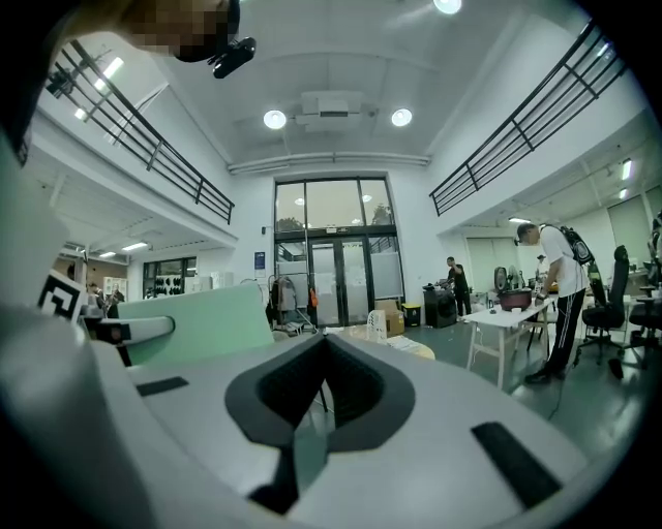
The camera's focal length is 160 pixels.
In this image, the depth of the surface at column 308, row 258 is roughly 397 centimetres.
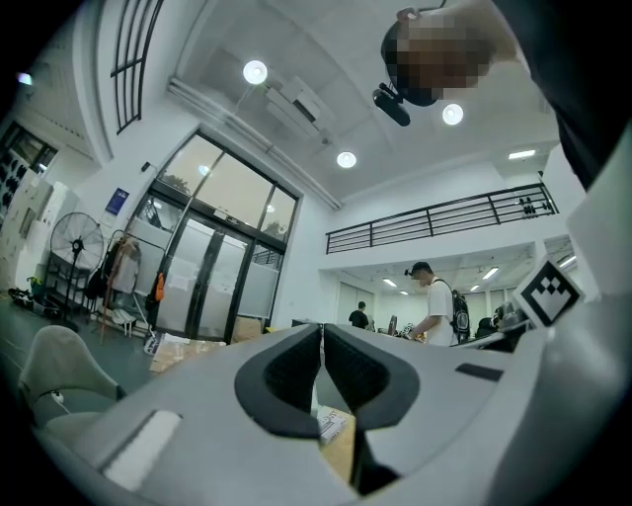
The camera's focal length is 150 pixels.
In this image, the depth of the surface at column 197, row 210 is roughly 242 centimetres.
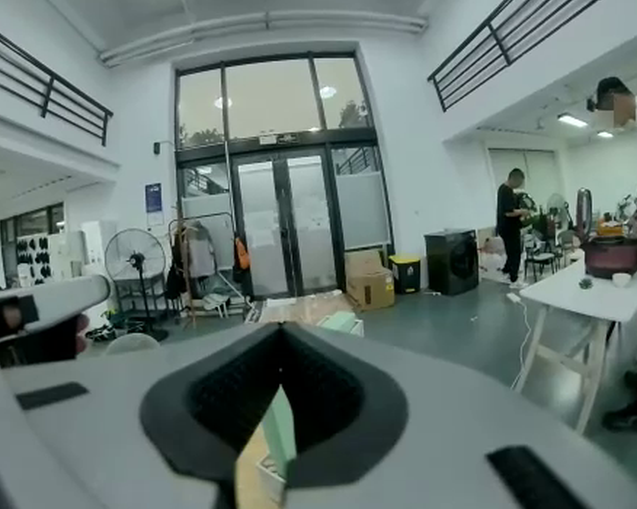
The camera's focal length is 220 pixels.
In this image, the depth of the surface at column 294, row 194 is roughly 323 centimetres.
